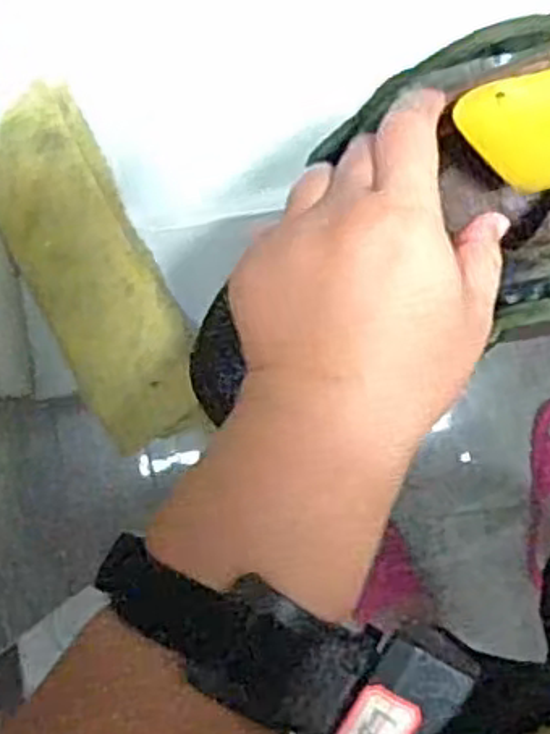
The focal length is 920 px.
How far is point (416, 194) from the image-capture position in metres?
0.304

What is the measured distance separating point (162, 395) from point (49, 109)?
15.8cm

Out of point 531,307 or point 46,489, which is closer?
point 531,307

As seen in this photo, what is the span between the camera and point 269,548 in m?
0.281

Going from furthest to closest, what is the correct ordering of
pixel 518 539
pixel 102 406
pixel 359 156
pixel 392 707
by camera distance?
pixel 518 539, pixel 102 406, pixel 359 156, pixel 392 707

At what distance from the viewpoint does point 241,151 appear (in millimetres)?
596

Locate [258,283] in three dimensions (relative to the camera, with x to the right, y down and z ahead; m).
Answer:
(-0.006, -0.028, 0.313)

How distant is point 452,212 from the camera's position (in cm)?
45.0

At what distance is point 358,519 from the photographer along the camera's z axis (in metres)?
0.292

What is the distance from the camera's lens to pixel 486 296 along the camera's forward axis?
0.332 m

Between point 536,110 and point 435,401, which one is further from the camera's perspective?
point 536,110

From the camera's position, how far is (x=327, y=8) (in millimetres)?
644

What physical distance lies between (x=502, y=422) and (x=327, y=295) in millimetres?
1015

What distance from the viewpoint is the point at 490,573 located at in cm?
125.7

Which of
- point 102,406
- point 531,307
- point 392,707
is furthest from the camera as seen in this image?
point 102,406

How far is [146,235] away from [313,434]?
0.220 m

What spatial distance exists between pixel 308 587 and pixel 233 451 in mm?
48

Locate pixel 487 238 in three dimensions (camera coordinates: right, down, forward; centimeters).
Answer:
(7.9, -4.8, 34.7)

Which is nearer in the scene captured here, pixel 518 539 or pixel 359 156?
pixel 359 156

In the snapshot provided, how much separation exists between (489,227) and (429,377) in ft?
0.252

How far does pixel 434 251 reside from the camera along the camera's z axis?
12.04 inches

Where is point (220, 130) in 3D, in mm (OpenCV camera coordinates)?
(-36, -156, 608)

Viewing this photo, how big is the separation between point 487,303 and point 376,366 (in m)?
0.059
